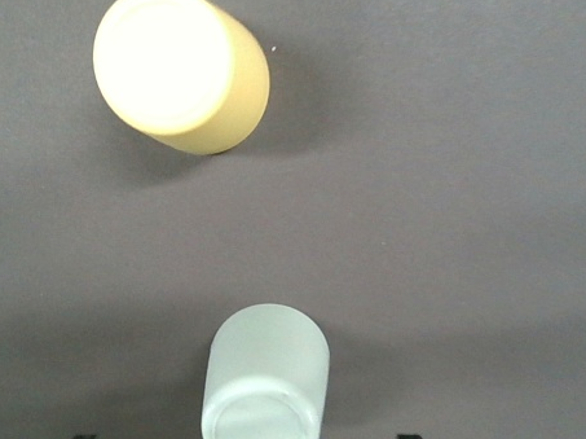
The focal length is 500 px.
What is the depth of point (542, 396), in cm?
31.7
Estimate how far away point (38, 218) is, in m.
0.297
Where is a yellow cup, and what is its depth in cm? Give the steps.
Position in the image: (180, 67)
Edges: (144, 131), (217, 8)
Size in pixels = sqrt((217 - 144)**2 + (131 - 8)**2) = 143 px
Actual size ~ 5.5 cm
Distance from the camera = focal length * actual size / size in pixels = 500 * 5.5 / 143 = 19.2 cm
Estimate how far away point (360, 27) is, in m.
0.264
